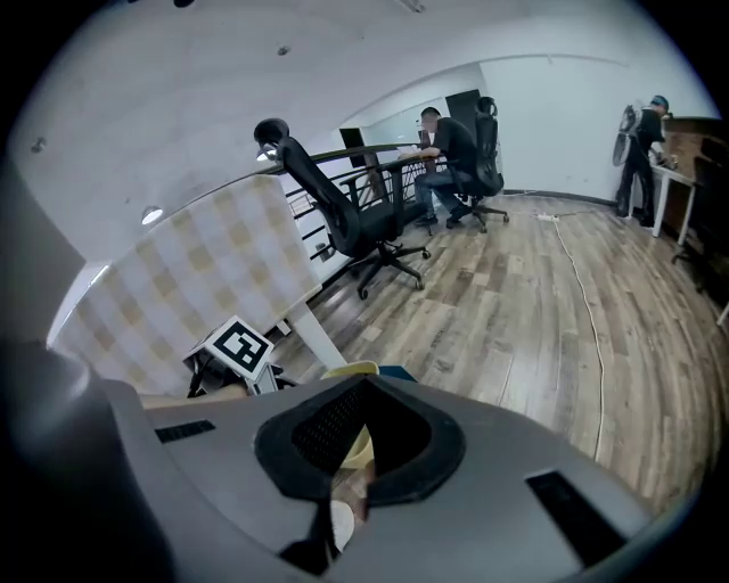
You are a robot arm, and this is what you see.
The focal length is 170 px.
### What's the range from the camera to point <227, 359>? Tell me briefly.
Roughly 0.14 meters.

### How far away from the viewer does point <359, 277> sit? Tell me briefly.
Approximately 1.40 meters.

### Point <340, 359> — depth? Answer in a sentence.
That's 0.50 meters.

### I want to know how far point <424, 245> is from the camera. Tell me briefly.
Maybe 1.51 meters.

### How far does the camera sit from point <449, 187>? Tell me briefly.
Around 1.45 meters.

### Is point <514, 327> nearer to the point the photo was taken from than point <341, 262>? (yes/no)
yes

